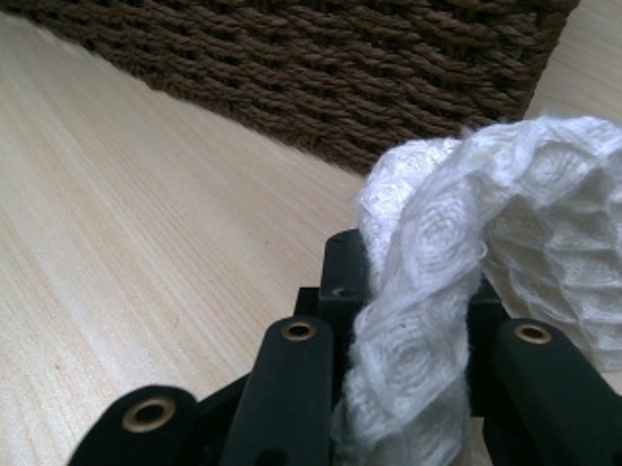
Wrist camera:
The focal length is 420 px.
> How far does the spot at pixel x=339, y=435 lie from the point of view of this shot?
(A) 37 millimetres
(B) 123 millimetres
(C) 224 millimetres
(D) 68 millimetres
(D) 68 millimetres
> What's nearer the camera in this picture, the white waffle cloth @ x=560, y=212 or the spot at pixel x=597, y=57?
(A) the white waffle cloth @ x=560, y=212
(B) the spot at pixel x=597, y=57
(A) the white waffle cloth @ x=560, y=212
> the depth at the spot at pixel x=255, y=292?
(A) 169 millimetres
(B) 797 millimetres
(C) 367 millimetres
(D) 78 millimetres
(A) 169 millimetres
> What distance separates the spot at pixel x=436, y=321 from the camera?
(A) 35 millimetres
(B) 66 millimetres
(B) 66 millimetres
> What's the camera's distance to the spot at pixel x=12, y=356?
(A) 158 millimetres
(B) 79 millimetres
(A) 158 millimetres
